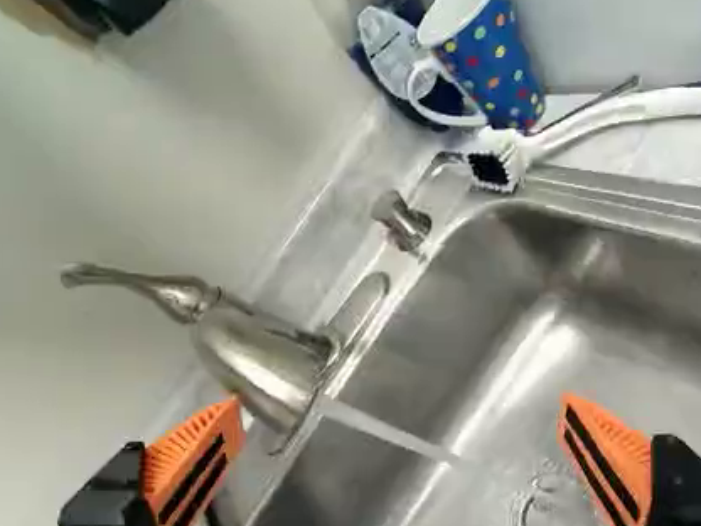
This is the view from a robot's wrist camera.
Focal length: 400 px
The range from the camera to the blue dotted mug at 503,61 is 39.6 centimetres.
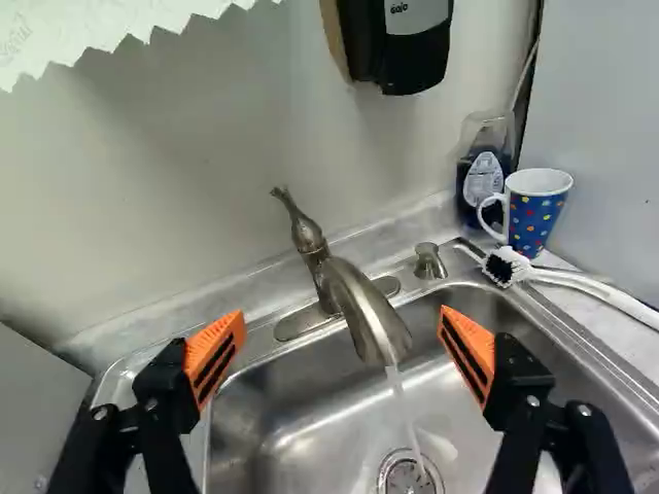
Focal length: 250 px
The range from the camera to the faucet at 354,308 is 22.3 centimetres.
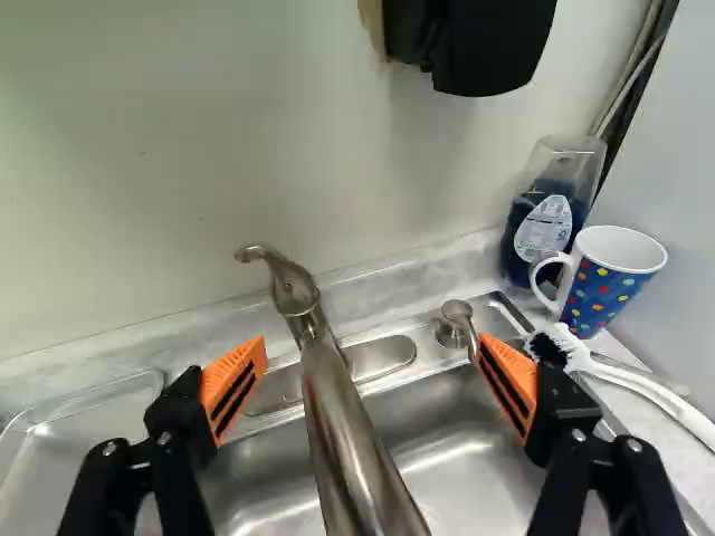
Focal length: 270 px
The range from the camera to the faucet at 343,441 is 14.1 centimetres.
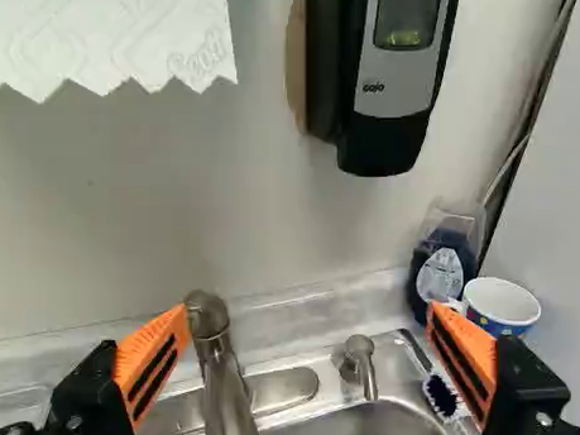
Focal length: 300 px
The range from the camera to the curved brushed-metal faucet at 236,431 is 19.7 centimetres.
